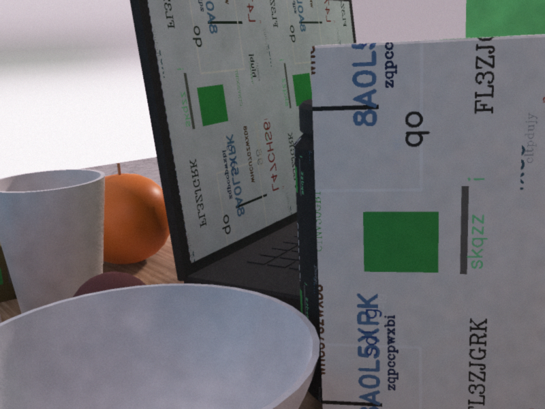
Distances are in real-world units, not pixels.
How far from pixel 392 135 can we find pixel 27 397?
21.2 cm

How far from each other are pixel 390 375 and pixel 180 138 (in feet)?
0.940

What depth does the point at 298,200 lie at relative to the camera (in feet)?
1.050

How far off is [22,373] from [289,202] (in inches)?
13.67

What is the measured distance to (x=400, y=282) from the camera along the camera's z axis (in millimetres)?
252

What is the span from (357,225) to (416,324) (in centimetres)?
4.5

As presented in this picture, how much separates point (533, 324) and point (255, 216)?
35.3cm

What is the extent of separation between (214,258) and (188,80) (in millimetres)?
141

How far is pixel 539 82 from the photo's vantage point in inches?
8.91

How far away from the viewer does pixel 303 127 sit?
1.014 feet

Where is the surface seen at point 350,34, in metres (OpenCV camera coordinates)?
(0.088, -0.192, 0.751)

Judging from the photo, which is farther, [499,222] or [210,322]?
[210,322]

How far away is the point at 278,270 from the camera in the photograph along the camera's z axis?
1.653 feet

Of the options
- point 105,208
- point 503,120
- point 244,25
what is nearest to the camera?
point 503,120

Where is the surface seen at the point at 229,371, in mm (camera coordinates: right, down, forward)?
(-22, 85, 340)

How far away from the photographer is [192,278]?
0.497m

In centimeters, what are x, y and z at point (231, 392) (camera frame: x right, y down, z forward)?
(-2.1, 9.3, 33.2)

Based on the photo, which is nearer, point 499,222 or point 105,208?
point 499,222

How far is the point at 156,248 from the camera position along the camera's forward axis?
0.563 metres

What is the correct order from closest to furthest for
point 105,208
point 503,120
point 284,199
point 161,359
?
point 503,120 → point 161,359 → point 105,208 → point 284,199

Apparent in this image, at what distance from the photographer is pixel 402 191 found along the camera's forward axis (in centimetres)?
24.3

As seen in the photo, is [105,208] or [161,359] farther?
[105,208]

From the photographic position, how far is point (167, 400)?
33.9cm
